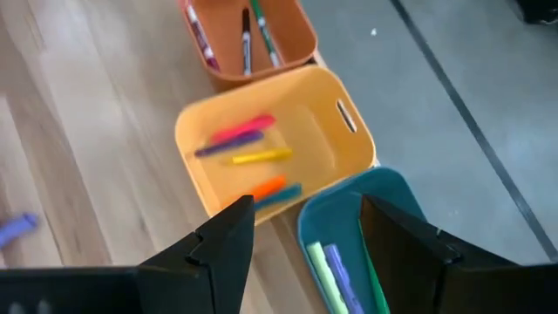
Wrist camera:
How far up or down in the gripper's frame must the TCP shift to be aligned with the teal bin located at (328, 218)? It's 6.0 in down.
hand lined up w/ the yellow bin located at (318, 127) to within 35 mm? no
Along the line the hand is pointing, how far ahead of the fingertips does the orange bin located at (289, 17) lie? 13.2 in from the fingertips.
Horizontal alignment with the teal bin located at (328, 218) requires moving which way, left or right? Right.
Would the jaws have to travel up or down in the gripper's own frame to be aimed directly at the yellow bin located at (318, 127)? Move the gripper down.
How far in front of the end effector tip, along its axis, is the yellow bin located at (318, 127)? 11.7 in ahead.
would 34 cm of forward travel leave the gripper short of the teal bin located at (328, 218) no
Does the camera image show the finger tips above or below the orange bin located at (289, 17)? In the camera image, the finger tips are below the orange bin located at (289, 17).
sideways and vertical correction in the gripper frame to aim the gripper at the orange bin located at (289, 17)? Shift 0.1 in left and 3.9 in up.
